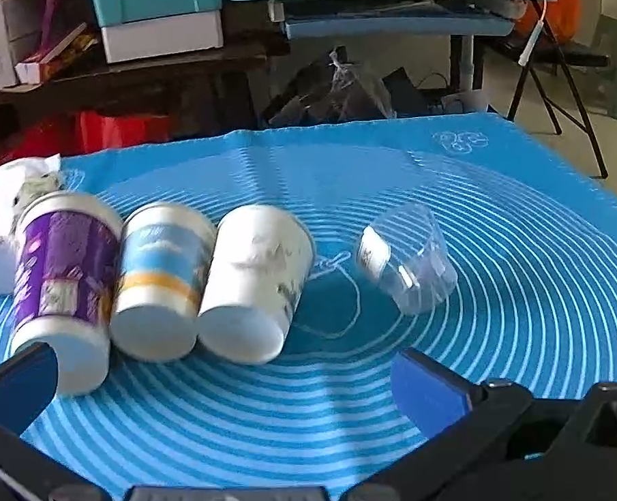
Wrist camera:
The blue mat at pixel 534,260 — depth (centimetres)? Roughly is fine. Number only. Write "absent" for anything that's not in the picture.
37
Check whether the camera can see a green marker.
No.
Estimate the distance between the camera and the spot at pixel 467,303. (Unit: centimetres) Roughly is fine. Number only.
33
